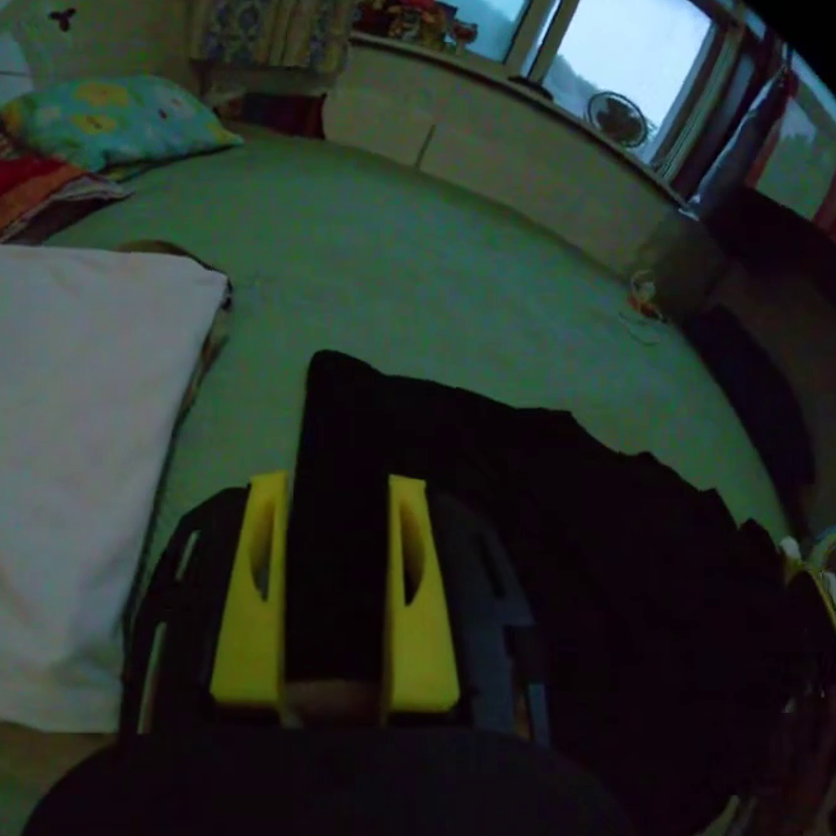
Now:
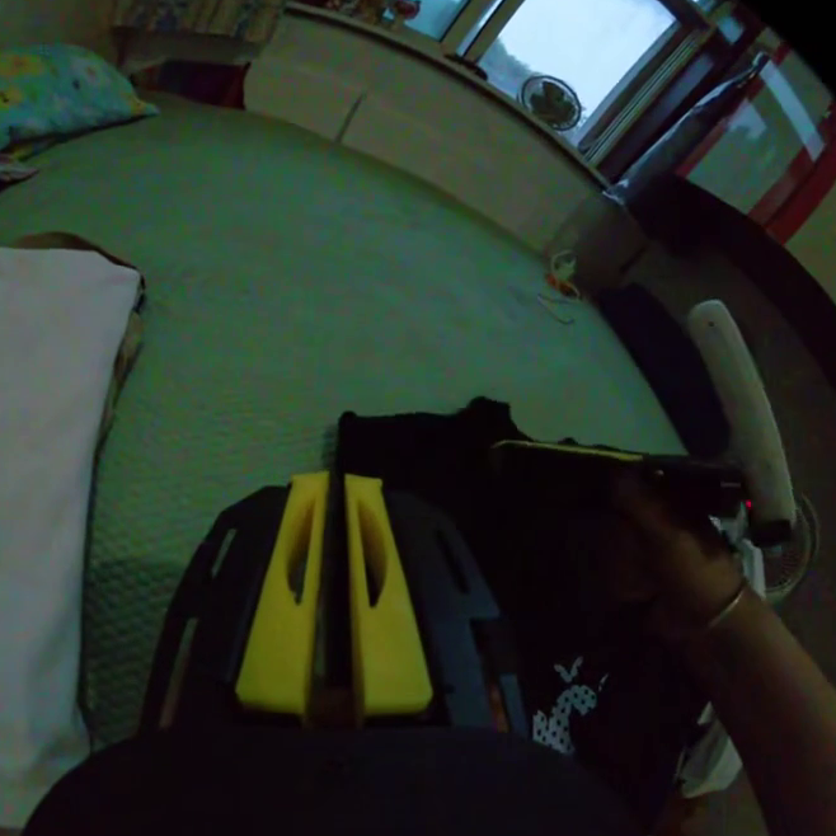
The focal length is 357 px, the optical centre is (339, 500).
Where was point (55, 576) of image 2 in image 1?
[125, 508]
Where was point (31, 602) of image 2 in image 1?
[99, 526]
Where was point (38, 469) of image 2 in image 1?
[126, 421]
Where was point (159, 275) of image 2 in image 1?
[246, 282]
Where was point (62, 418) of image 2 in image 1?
[152, 385]
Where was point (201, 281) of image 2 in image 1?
[283, 289]
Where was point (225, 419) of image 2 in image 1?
[296, 404]
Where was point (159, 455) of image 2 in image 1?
[234, 429]
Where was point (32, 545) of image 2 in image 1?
[110, 480]
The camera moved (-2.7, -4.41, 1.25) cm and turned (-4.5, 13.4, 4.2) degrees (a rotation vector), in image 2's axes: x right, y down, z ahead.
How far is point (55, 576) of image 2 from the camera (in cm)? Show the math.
Match in image 1: (125, 508)
Lens distortion: too large to triangulate
Estimated depth ≈ 17.6 cm
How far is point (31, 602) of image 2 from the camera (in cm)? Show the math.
Match in image 1: (99, 526)
Lens distortion: too large to triangulate
Estimated depth ≈ 15.8 cm
